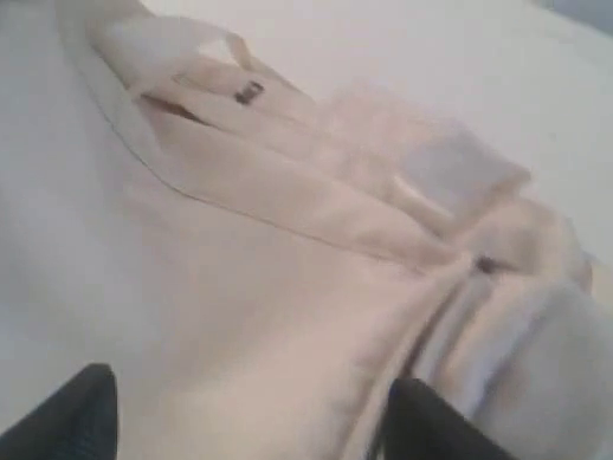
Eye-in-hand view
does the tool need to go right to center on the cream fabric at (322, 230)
Yep.

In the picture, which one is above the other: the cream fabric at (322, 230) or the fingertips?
The cream fabric at (322, 230).

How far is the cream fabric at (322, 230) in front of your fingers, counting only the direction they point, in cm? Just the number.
23.5

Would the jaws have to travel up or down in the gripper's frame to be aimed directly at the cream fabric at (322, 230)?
down

